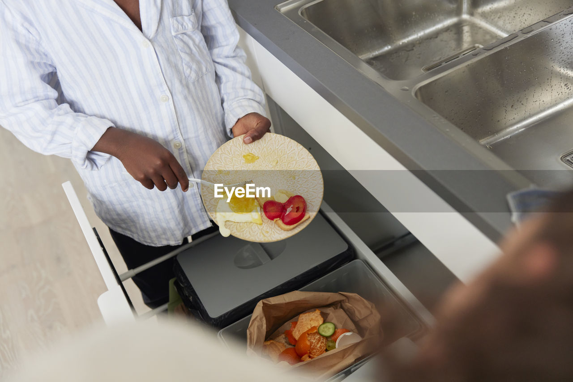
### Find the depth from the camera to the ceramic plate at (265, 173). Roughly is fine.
135 cm

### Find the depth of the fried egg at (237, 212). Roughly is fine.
127 cm

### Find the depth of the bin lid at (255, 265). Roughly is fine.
135 cm

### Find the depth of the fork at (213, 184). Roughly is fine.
131 cm

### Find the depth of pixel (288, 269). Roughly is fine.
129 cm

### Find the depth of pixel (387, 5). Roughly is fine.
153 cm

